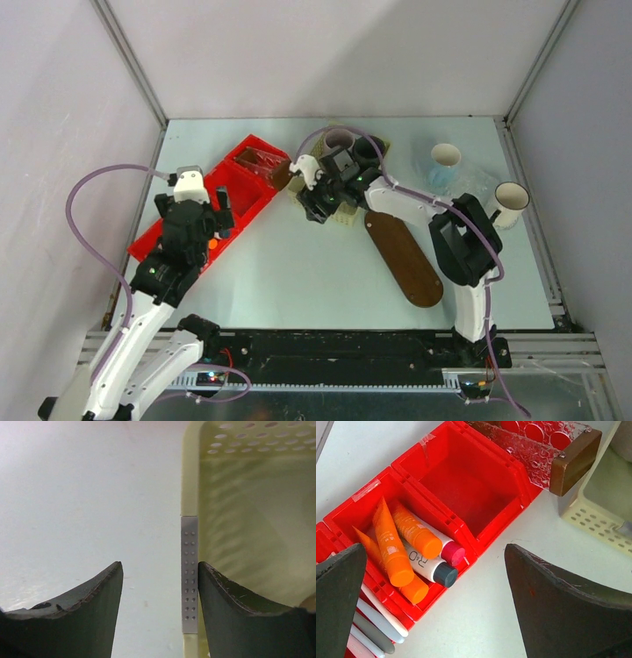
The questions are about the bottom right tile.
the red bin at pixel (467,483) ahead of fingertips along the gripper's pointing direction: 24.3 cm
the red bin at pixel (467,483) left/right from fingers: right by 5.6 cm
